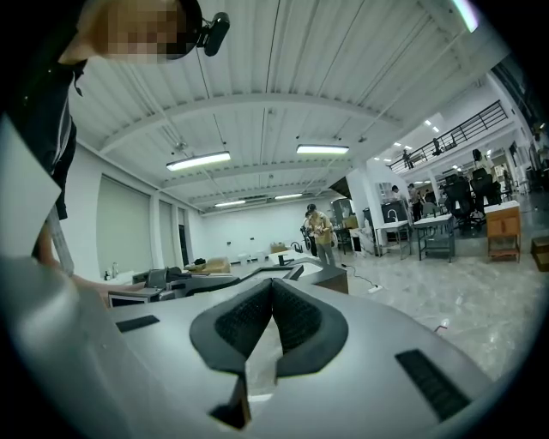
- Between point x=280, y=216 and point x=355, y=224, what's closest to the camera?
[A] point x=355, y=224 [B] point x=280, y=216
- [A] point x=355, y=224
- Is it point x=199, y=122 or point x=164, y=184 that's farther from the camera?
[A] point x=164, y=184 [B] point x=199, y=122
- [A] point x=164, y=184
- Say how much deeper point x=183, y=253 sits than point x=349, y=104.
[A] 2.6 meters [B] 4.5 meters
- [A] 2.6 meters
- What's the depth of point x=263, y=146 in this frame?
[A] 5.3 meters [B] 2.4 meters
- [B] 2.4 meters
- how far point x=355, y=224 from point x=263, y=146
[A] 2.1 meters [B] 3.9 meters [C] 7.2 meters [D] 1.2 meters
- [B] 3.9 meters
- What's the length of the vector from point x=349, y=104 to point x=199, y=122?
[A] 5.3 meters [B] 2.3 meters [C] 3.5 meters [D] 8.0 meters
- [B] 2.3 meters
